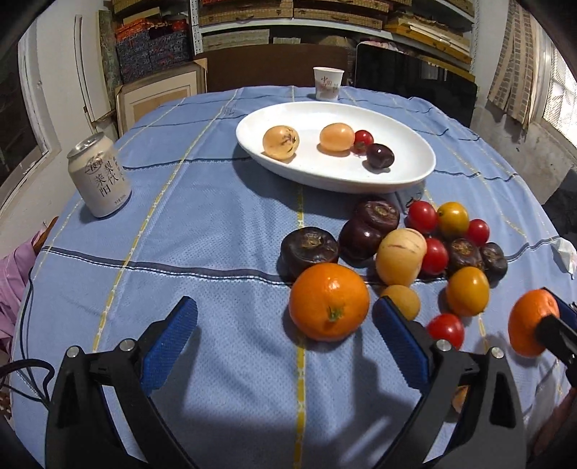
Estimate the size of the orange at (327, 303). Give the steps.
Physical size ~ 4.3 cm
Edges: (312, 339), (344, 266)
Size in pixels = sqrt((344 - 312)**2 + (339 - 266)**2) = 80 px
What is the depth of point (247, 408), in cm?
9.8
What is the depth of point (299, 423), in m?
0.092
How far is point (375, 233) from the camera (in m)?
0.155
